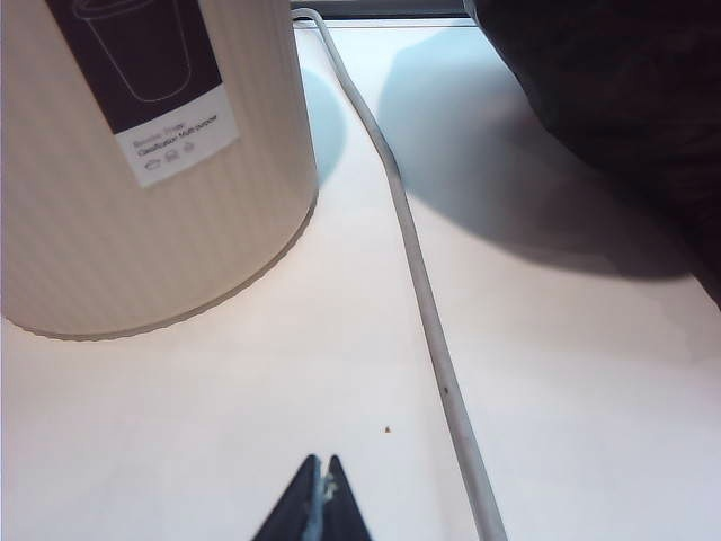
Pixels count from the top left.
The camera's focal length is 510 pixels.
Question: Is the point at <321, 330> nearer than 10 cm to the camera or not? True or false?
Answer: false

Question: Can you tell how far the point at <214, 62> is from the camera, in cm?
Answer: 18.2 cm

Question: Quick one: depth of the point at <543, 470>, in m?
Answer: 0.172 m

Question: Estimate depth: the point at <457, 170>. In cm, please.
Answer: 29.8 cm

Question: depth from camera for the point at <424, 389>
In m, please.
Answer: 0.199 m

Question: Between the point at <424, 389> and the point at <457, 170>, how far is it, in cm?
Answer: 14.6 cm

